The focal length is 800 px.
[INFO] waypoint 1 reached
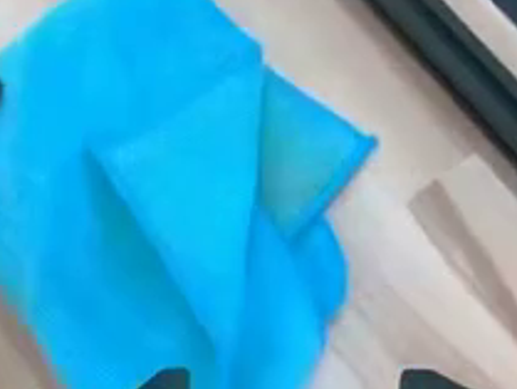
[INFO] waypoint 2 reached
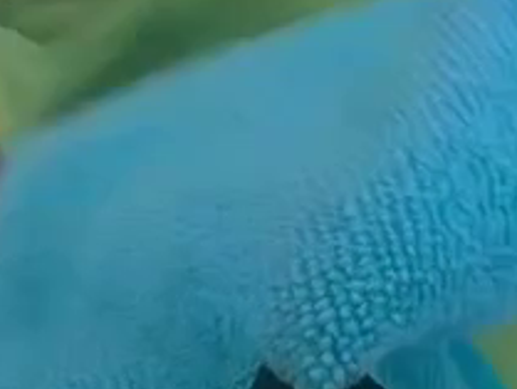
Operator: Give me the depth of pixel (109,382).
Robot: 0.123 meters
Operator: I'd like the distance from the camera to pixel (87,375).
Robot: 0.125 meters
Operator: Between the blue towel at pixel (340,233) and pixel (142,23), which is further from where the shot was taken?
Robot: pixel (142,23)
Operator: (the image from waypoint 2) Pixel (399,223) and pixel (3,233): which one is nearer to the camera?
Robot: pixel (399,223)
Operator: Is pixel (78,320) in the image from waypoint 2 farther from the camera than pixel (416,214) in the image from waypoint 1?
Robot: no
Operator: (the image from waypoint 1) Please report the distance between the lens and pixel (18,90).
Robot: 0.366 meters
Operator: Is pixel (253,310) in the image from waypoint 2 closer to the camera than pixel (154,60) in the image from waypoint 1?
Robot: yes
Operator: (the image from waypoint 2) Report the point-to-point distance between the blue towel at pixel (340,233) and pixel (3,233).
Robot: 0.062 meters
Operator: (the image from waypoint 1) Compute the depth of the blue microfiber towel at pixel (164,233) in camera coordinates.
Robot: 0.350 meters
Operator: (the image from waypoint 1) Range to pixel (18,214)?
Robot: 0.349 meters
